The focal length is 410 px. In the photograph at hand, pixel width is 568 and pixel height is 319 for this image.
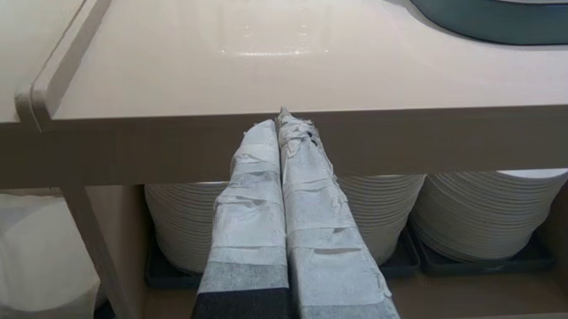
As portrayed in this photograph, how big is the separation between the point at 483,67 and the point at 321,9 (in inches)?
9.03

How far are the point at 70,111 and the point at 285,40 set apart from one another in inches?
10.41

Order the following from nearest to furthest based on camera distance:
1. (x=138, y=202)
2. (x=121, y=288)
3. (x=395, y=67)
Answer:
(x=395, y=67), (x=121, y=288), (x=138, y=202)

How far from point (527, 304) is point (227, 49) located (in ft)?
2.389

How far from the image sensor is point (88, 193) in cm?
45.8

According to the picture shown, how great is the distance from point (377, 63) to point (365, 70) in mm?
23

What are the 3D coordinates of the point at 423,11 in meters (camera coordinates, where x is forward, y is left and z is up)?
(0.581, -0.192, 0.207)

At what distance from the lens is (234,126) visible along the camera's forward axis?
0.395 metres

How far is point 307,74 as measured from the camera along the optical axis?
44.6 centimetres

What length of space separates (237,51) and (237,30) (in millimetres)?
56

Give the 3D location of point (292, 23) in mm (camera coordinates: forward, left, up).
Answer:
(542, -10, 182)

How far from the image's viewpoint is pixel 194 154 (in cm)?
41.6

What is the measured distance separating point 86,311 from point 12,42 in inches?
17.31

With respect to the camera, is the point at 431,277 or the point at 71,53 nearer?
the point at 71,53

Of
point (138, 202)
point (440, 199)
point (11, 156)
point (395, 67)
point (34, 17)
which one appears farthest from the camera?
point (440, 199)

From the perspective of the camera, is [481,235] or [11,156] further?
[481,235]

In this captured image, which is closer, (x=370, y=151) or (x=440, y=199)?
(x=370, y=151)

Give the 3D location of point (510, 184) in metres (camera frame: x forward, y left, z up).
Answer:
(0.691, -0.362, -0.039)

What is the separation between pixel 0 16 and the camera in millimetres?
520

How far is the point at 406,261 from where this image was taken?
0.817 meters

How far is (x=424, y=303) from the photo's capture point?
2.569 feet

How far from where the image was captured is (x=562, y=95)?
0.437 m

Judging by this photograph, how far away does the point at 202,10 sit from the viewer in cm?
56.4
